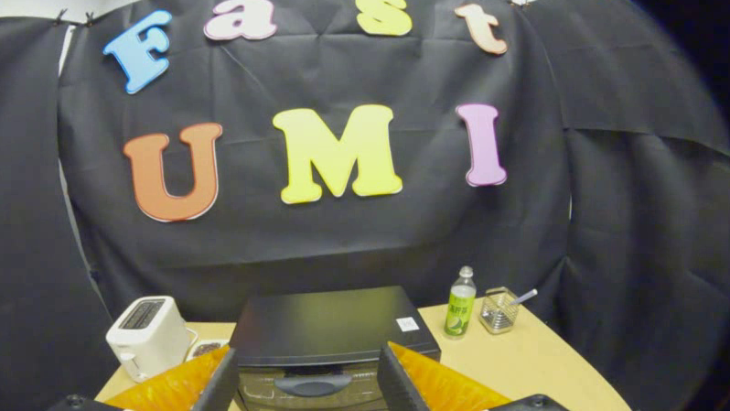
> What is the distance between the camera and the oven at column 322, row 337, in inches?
It's 15.9 inches away.
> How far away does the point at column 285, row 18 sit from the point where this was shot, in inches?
28.1 inches from the camera.
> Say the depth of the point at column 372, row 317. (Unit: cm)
Roughly 46.2 centimetres from the viewpoint.
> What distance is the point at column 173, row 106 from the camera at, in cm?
That's 69.1 centimetres.
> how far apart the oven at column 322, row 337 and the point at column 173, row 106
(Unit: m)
Around 0.815 metres.
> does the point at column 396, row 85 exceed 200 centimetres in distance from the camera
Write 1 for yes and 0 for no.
0
